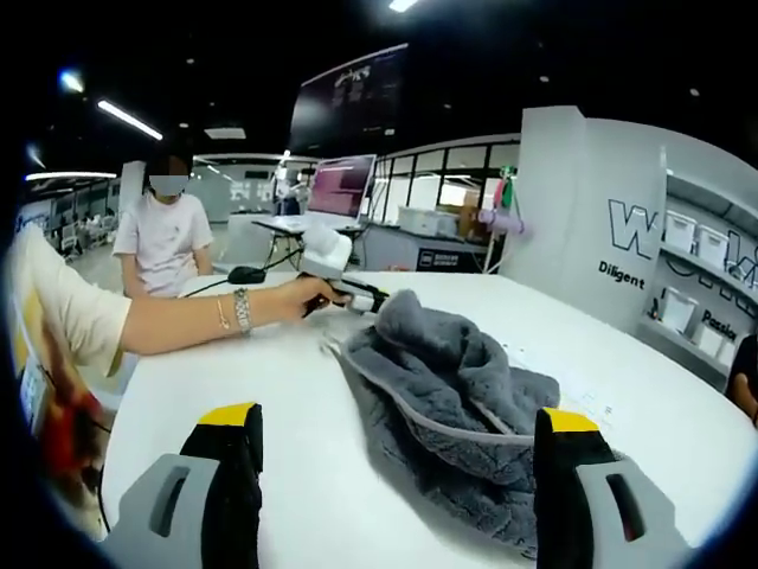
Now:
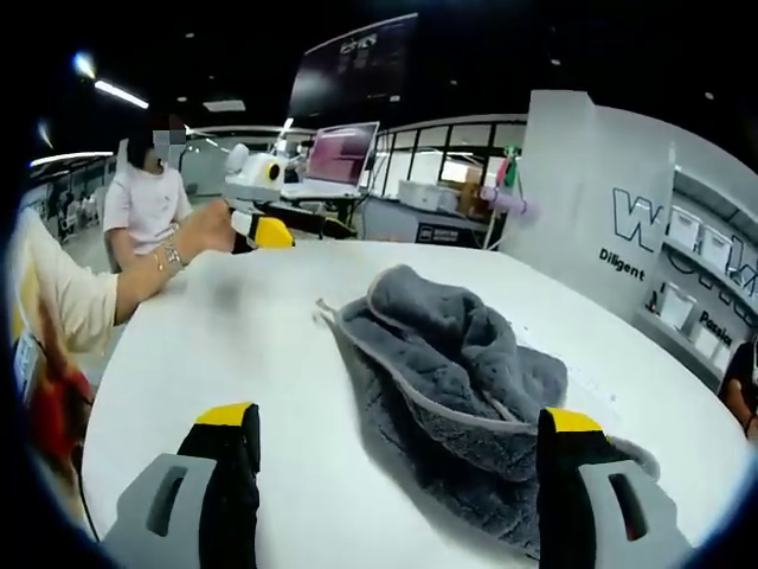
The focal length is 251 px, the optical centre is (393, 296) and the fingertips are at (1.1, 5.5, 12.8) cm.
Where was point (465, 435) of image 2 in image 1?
[455, 446]
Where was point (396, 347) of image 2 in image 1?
[396, 374]
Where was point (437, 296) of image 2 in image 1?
[435, 322]
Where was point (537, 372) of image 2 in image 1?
[528, 390]
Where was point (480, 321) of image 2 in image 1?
[476, 345]
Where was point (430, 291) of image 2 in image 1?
[428, 317]
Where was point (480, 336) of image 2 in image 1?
[475, 358]
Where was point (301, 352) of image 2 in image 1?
[310, 380]
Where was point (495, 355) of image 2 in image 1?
[489, 373]
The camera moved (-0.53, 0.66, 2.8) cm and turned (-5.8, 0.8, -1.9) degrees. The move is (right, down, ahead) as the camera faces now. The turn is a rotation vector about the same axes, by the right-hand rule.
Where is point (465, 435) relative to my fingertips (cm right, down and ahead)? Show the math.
In image 1: (455, 446)
Lens distortion: noticeable, but triangulation still works here
With the camera's turn undone = (455, 446) rotated by (5.8, -0.8, 1.9) degrees = (444, 415)
Shift in x = 444 - 465 = -21 px
Pixels from centre = 444 - 393 = 51 px
Depth = (focal length × move right - pixels from centre × move ahead) / shift = (251 × (-0.53) - 51 × 2.8) / (-21) = (-133.03 - 142.8) / (-21) = -275.83 / (-21) = 13.1 cm
Right of the camera ≈ 4.4 cm
Down from the camera ≈ 8.4 cm
Offset = (right, down, depth) - fingertips = (4.4, 8.4, 13.1) - (1.1, 5.5, 12.8) = (3.3, 2.9, 0.3) cm
Is that point where the fingertips would close? no
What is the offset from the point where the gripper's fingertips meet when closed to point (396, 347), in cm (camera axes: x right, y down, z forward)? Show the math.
In image 1: (396, 374)
Lens distortion: small
With the camera's turn undone = (396, 374) rotated by (5.8, -0.8, 1.9) degrees = (390, 347)
Shift in x = 390 - 396 = -6 px, too small to triangulate
Depth by eye ≈ 23.3 cm
Right of the camera = (x - centre x) × depth / focal length = (396 - 393) × 23.3 / 251 = 0.3 cm
Down from the camera = (y - centre y) × depth / focal length = (347 - 296) × 23.3 / 251 = 4.7 cm
Offset = (right, down, depth) - fingertips = (0.3, 4.7, 23.3) - (1.1, 5.5, 12.8) = (-0.8, -0.8, 10.5) cm
Is that point where the fingertips would close? no
